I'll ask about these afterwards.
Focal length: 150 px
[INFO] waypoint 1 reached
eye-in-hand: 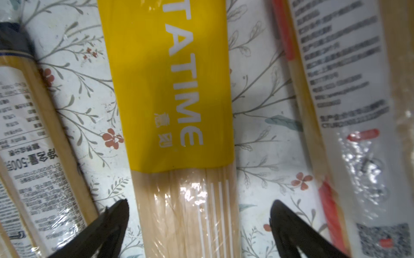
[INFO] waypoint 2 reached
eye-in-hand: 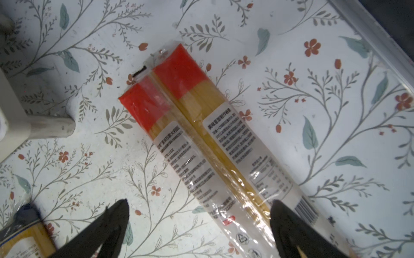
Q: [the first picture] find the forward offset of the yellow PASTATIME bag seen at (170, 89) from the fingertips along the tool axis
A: About 1.0 inches
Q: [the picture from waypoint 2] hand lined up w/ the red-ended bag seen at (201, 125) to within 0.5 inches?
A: No
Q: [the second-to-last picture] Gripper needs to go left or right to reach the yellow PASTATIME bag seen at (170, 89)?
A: Left
